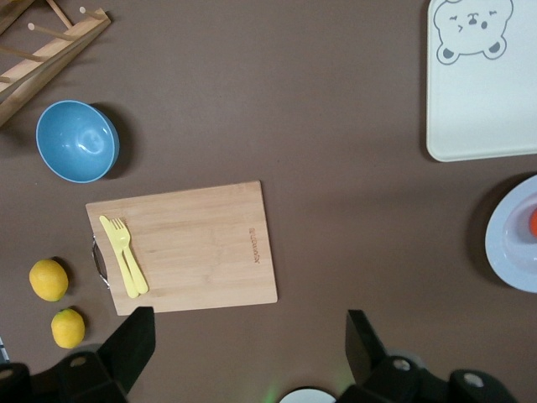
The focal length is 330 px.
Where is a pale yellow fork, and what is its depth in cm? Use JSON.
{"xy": [122, 232], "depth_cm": 60.8}
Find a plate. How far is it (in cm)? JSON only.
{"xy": [509, 241], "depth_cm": 56.4}
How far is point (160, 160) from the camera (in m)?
0.586
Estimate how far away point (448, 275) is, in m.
0.607
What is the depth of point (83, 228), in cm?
63.0
